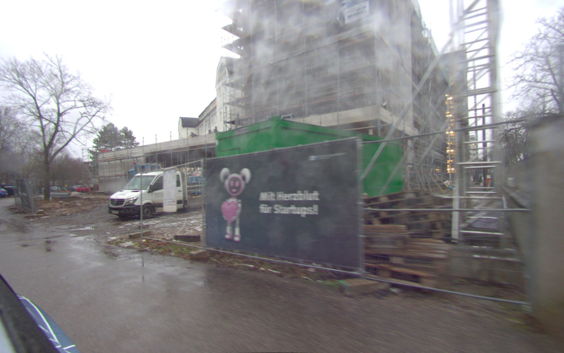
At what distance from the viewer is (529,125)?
2385 cm

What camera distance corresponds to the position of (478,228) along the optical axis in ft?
19.4

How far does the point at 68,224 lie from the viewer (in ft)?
41.2

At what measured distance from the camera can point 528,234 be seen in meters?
4.66

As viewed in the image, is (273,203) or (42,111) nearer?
(273,203)

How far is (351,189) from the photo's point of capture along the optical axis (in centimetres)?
403

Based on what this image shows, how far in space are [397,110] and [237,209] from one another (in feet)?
84.4

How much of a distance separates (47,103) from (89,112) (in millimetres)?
2744

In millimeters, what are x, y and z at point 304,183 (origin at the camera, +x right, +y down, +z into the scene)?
(422, 114, 4558)

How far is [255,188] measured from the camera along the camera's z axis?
205 inches

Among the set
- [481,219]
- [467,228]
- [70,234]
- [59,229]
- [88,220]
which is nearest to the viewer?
[467,228]

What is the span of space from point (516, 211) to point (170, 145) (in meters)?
30.2

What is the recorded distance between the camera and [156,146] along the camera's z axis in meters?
32.9

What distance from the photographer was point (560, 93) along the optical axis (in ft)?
63.5

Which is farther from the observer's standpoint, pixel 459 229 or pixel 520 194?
pixel 520 194

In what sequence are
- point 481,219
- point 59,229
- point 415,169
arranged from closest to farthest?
point 481,219
point 415,169
point 59,229

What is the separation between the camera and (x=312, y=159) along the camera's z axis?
4450 mm

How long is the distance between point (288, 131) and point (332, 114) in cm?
1470

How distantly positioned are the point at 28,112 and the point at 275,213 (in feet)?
95.6

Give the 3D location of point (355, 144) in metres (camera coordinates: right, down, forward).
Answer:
(2.19, -0.85, 8.25)

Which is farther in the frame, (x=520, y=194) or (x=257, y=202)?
(x=520, y=194)

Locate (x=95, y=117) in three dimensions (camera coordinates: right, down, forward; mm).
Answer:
(-13685, -4210, 21965)

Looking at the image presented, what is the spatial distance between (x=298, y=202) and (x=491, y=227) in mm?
4351
